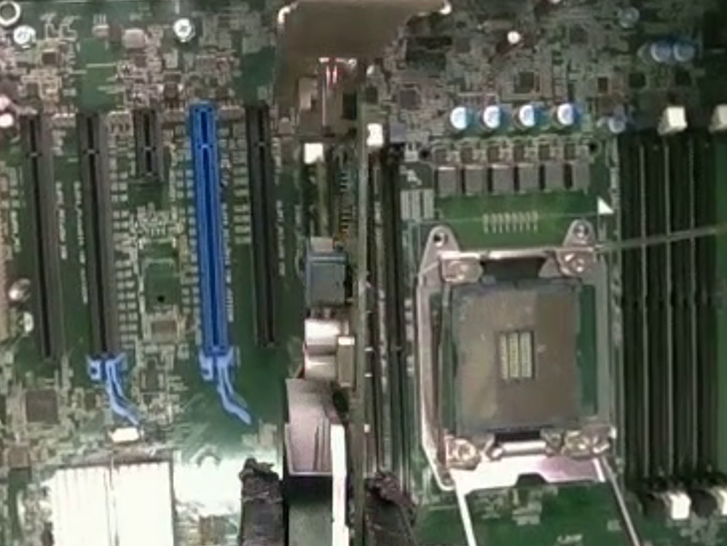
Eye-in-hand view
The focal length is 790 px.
1. Set the gripper width for the square processor socket: how wide is it (cm)?
4.9 centimetres, roughly.
2. How far do you reckon the motherboard at <494, 200> is from the square processor socket at <512, 329> (cm)?
Somewhere around 5.1 centimetres.
